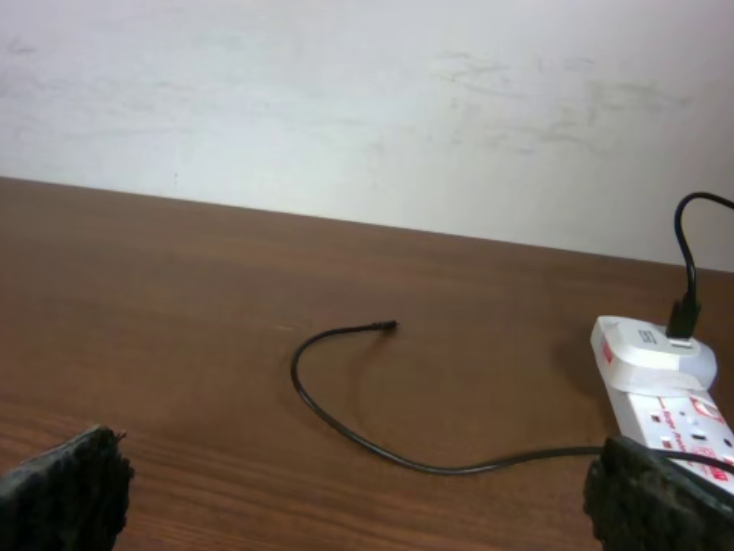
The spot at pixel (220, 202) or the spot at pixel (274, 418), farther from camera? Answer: The spot at pixel (220, 202)
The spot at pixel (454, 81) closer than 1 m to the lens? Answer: Yes
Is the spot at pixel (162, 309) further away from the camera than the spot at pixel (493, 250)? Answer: No
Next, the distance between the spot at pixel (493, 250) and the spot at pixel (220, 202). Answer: 0.356 m
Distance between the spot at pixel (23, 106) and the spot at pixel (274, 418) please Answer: 0.587 m
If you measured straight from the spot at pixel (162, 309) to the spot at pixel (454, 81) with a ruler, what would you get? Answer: 0.382 m
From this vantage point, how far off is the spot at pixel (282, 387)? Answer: 0.362 m
